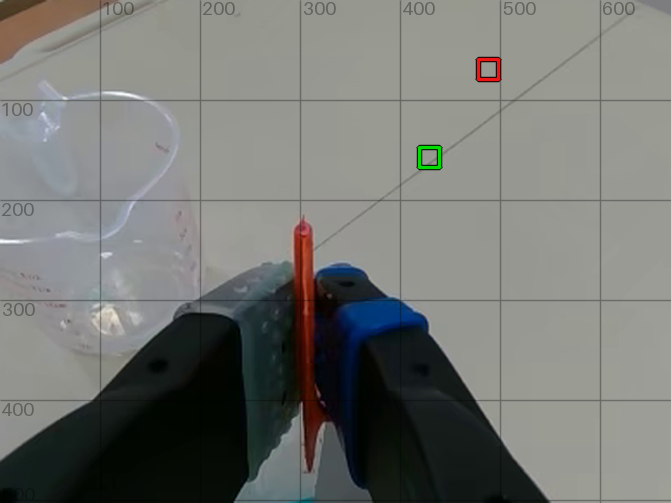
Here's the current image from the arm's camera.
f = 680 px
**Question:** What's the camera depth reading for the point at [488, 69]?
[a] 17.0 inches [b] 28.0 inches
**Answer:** a

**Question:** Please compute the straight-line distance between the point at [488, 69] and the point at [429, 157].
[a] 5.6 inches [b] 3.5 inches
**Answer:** b

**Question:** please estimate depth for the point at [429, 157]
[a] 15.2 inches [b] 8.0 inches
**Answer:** a

